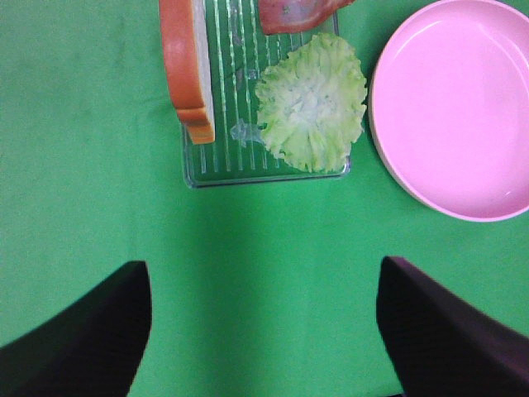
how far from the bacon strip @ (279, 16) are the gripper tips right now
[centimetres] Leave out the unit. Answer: 31.8
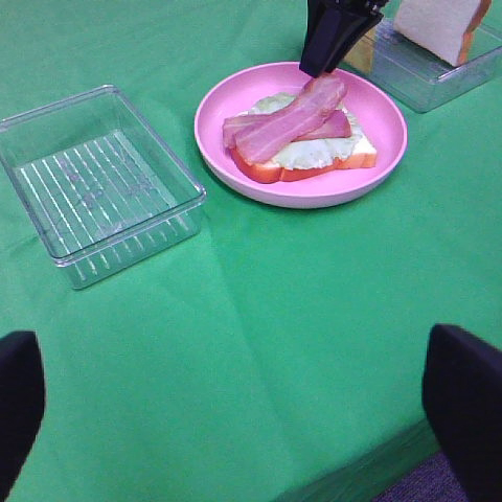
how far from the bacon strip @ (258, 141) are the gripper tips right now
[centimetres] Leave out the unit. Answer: 38.9
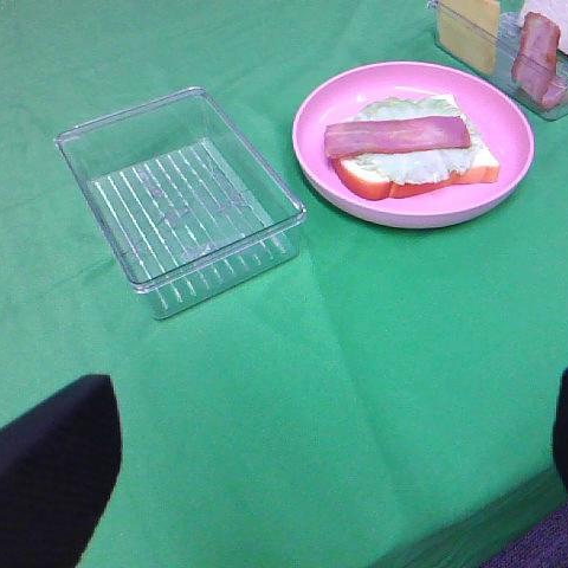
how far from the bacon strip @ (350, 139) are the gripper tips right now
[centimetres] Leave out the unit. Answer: 41.0
